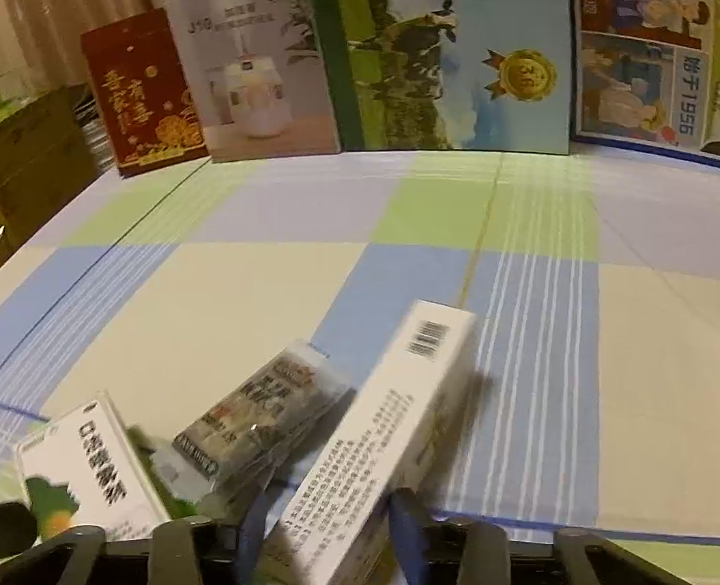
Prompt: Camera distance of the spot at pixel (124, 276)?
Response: Looks like 35.4 centimeters.

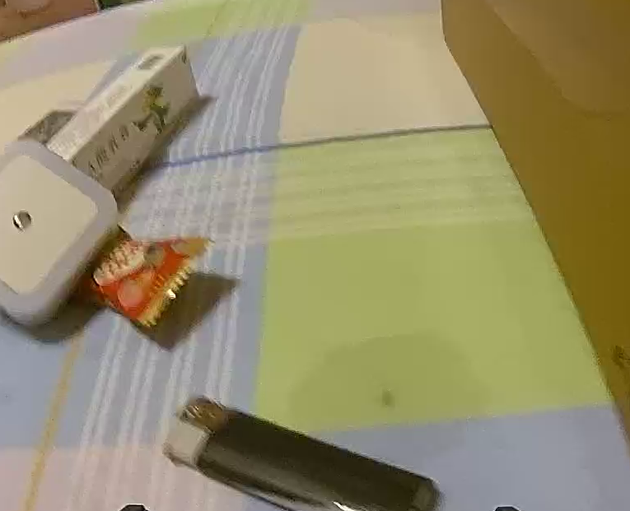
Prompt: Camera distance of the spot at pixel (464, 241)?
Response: Looks like 24.6 centimeters.

